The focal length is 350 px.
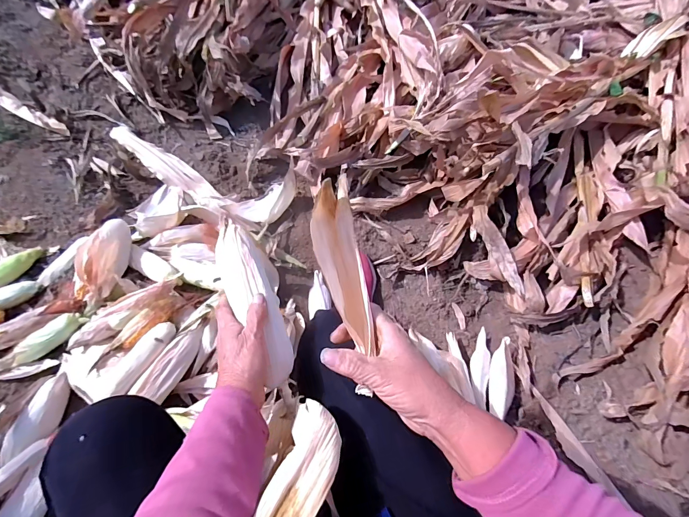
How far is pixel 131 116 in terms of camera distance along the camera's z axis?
1230 mm

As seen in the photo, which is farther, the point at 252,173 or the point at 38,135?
the point at 38,135

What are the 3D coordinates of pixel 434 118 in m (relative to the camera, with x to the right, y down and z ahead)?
(0.249, -0.387, 0.965)

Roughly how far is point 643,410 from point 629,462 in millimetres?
117

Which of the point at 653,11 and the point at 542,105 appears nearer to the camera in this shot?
the point at 542,105

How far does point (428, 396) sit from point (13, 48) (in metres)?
2.091

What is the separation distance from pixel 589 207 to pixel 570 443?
63.2 cm

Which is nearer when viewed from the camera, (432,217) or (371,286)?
(371,286)

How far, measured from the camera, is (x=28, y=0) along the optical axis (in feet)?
5.069

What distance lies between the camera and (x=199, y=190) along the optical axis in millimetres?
1105

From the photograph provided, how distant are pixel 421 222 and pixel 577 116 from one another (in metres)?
0.539

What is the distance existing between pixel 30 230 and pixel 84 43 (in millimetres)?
887

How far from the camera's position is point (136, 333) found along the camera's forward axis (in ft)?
2.539

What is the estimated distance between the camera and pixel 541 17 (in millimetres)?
1466

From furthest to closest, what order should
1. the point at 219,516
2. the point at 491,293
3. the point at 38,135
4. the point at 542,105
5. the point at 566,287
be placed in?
the point at 38,135, the point at 542,105, the point at 491,293, the point at 566,287, the point at 219,516

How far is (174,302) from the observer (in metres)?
0.822

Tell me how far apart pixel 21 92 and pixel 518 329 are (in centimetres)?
188.9

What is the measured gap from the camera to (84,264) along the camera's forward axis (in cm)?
84.0

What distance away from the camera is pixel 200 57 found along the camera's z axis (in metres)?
1.098

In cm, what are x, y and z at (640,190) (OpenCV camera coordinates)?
(88.2, -20.2, 104.2)

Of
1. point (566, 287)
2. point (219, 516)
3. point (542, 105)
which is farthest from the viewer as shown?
point (542, 105)

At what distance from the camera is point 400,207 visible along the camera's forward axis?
1.061 metres

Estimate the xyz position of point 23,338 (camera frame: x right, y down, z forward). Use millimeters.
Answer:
(-741, 184, 808)
